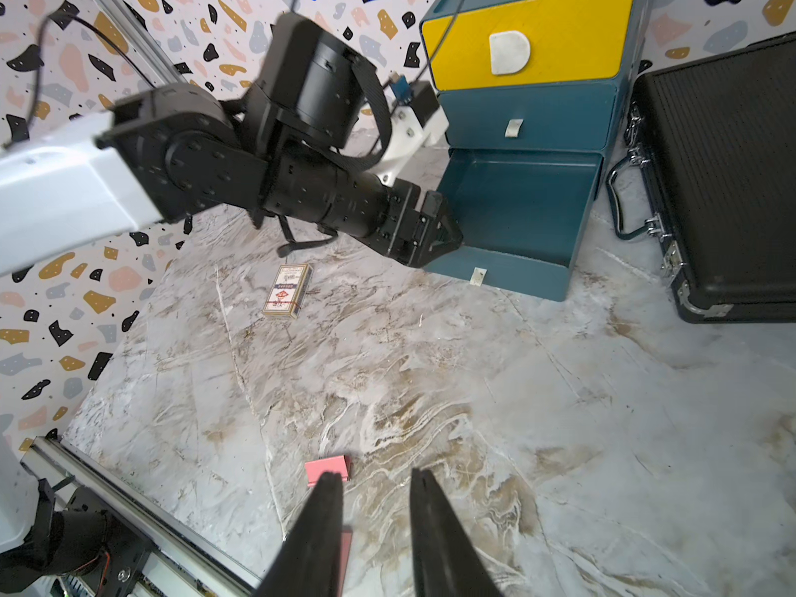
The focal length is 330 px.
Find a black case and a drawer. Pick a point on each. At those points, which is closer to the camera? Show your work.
Black case: pixel (744, 131), depth ≈ 32.2 cm
Drawer: pixel (574, 32), depth ≈ 28.4 cm
Comparison: 28.4 < 32.2
Closer: drawer
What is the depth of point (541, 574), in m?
0.275
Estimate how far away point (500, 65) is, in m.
0.330
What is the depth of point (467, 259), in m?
0.395
